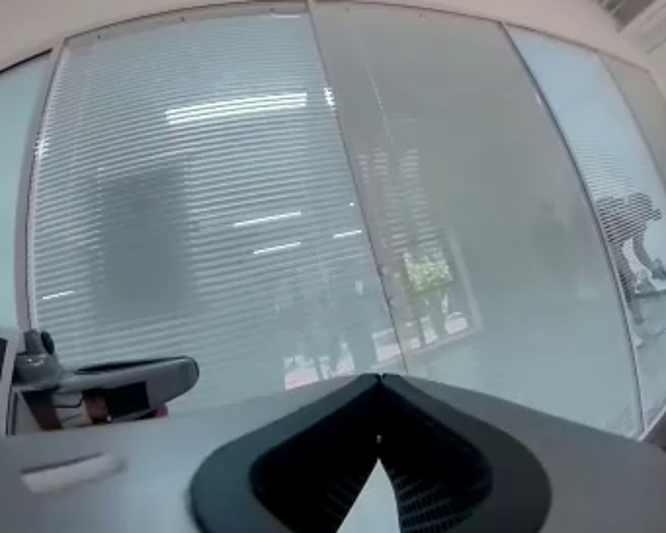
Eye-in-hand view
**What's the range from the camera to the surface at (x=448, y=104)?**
~87.2cm

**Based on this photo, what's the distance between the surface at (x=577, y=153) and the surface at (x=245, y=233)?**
~130.7cm

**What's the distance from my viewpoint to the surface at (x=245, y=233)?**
~74.2cm

